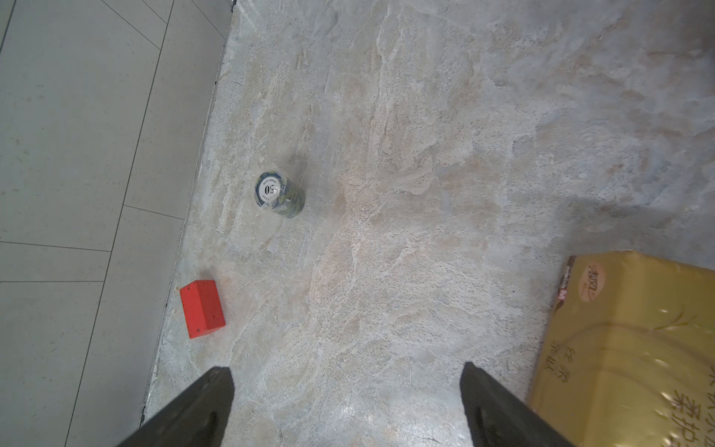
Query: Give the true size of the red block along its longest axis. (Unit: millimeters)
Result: approximately 58 mm
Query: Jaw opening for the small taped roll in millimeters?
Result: approximately 34 mm
